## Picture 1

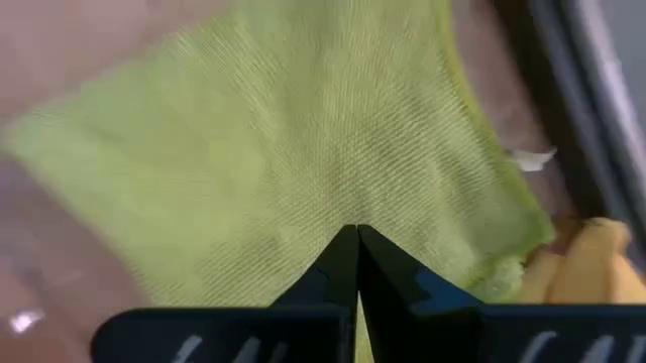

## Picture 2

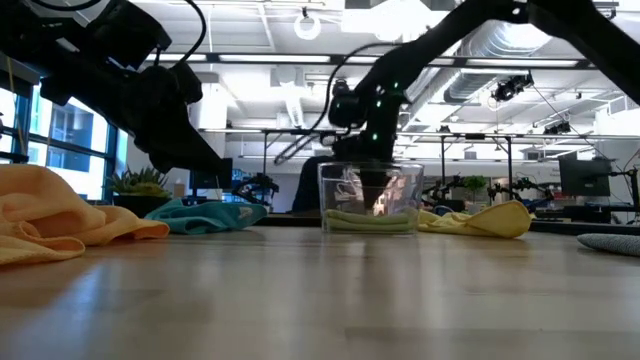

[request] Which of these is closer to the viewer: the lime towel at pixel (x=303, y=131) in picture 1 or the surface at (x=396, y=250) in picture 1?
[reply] the surface at (x=396, y=250) in picture 1
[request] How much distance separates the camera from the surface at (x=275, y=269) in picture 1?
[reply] 15.1 cm
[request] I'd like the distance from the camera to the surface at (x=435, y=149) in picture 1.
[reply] 14.5 cm
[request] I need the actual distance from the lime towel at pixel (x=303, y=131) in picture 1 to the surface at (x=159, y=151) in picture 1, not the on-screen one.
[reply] 6.2 cm
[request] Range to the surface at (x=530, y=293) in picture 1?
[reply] 15.2 cm
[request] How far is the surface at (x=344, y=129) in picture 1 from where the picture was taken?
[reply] 14.3 cm
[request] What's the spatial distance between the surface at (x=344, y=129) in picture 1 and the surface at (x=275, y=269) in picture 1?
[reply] 7.0 cm
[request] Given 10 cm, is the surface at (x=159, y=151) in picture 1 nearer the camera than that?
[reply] no
